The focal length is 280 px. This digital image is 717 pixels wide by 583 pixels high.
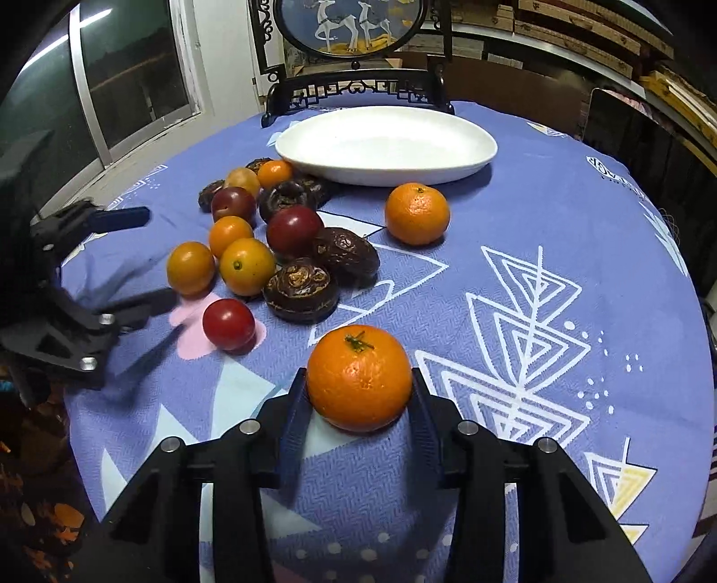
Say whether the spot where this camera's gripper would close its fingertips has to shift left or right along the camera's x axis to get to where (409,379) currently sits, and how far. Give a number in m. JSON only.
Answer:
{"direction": "right", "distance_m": 0.018}

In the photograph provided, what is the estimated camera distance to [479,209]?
216 millimetres

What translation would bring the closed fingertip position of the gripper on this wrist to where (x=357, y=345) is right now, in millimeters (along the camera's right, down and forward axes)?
(-2, -22, -30)

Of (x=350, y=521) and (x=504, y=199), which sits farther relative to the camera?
(x=504, y=199)

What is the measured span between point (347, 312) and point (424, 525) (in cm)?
11.7

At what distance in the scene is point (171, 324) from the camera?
155mm

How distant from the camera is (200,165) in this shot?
0.345 metres

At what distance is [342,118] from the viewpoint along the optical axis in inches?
13.25

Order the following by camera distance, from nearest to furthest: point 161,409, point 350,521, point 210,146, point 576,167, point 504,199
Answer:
1. point 350,521
2. point 161,409
3. point 504,199
4. point 576,167
5. point 210,146

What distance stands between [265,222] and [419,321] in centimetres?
15.5

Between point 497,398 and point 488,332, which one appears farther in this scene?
point 488,332

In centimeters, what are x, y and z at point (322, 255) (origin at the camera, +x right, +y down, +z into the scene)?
(-2.1, -2.7, 14.9)

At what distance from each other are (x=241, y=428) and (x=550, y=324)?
16.9cm

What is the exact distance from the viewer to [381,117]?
343mm

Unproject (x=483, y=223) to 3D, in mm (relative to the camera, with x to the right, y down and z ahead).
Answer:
(101, -67, 204)

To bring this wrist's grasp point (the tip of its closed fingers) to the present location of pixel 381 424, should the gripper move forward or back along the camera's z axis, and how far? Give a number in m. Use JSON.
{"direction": "back", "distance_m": 0.032}

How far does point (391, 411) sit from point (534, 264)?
15.6 centimetres

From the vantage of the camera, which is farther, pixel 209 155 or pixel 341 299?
pixel 209 155

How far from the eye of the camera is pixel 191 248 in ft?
0.516

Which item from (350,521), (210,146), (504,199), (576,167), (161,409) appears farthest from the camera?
(210,146)

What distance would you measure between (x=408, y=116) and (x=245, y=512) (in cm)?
44.6

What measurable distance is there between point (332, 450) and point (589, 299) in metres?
0.195

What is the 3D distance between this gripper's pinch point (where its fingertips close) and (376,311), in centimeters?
4.3

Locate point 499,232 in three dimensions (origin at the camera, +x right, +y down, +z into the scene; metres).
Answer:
(0.111, -0.058, 0.196)

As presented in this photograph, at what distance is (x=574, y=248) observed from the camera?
18.2cm

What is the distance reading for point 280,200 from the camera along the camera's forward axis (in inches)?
7.68

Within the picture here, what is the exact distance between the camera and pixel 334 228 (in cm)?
15.6
